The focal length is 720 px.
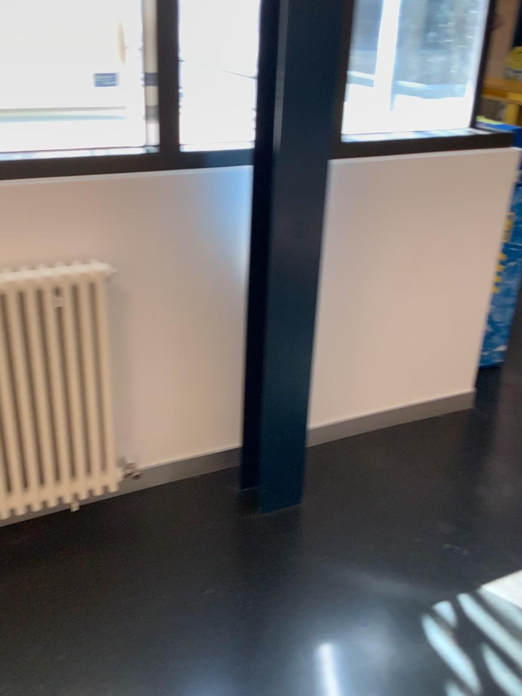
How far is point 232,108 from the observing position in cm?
195

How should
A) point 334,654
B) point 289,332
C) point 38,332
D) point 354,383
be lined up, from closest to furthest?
point 334,654 → point 38,332 → point 289,332 → point 354,383

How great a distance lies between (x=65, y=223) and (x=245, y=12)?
2.40 ft

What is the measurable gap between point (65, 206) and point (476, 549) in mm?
1591

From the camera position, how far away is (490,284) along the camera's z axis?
3.29 m

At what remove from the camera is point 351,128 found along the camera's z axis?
2345 millimetres

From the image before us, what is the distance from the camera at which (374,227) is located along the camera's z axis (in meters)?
2.51

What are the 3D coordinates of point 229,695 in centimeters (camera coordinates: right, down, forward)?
(-8, 83, 173)

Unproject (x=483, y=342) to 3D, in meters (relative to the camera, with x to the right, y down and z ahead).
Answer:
(1.04, -0.03, 3.38)

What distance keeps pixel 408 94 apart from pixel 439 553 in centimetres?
151

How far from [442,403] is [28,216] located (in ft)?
6.22

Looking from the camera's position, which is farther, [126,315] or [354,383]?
[354,383]

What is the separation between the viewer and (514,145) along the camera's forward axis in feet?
9.42

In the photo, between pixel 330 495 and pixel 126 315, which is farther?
pixel 330 495

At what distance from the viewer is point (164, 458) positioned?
2473 mm

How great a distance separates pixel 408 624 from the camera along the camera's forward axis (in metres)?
1.96

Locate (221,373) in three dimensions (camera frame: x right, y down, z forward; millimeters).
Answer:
(-126, 81, 2332)

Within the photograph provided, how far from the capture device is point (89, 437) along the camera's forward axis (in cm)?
219

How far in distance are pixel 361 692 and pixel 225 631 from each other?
0.38m

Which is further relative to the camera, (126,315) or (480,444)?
(480,444)

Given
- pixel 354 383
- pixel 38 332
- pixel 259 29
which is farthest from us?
pixel 354 383

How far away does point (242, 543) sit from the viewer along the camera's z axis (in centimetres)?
222

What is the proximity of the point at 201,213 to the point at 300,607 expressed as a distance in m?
1.16
